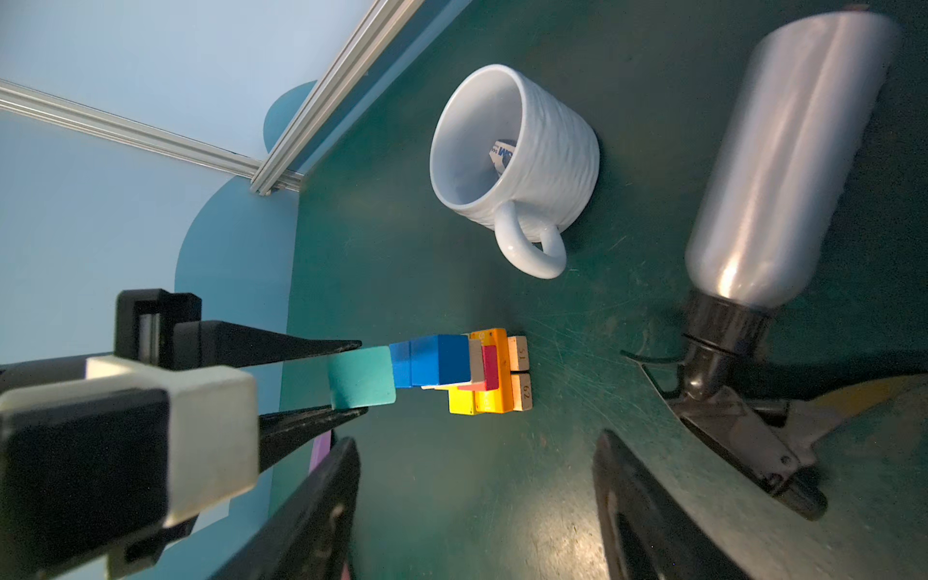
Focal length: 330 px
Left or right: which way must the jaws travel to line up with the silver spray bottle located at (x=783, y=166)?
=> I'm going with right.
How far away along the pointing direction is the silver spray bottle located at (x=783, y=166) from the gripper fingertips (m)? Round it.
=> 0.07 m from the fingertips.
